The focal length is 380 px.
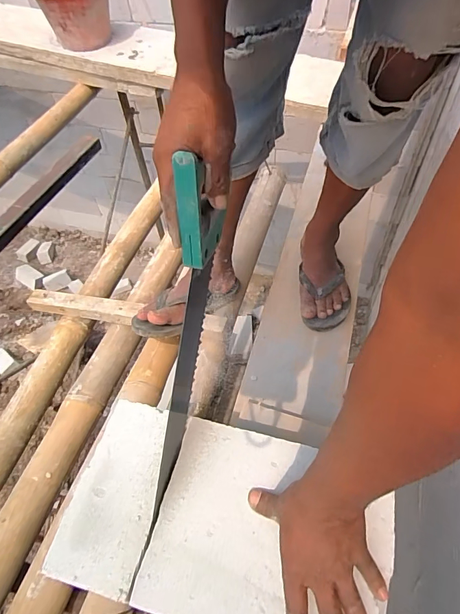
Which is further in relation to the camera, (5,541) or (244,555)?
(5,541)

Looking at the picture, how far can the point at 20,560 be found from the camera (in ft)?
1.98

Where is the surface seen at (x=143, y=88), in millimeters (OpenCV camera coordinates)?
(-334, -842, 1470)

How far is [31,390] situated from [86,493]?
1.239 ft

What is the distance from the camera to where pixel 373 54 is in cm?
45.5

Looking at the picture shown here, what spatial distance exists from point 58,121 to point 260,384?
1.36 metres

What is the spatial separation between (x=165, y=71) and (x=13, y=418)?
128.3 centimetres

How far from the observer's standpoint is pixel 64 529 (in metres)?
0.42

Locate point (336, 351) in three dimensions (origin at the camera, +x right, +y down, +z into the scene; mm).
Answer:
(200, 83, 718)

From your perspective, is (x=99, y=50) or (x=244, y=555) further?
(x=99, y=50)

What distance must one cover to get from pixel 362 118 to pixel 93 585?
62.9cm

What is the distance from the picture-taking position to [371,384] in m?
0.21

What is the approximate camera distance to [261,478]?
44.8 centimetres

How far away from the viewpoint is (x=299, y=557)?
0.35m

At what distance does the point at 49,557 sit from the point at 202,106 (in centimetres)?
47.7

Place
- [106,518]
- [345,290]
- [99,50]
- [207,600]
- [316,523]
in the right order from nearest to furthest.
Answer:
[316,523], [207,600], [106,518], [345,290], [99,50]

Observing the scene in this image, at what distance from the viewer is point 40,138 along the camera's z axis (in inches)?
54.94

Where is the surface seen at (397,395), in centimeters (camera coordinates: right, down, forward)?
(8.4, 4.5, 19.2)

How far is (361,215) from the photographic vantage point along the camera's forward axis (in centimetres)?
84.1

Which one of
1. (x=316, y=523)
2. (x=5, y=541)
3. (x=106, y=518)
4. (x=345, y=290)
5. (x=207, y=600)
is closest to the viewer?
(x=316, y=523)

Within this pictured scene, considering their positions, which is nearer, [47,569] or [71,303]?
[47,569]

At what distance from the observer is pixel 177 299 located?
0.70m

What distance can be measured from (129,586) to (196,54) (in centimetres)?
50.8
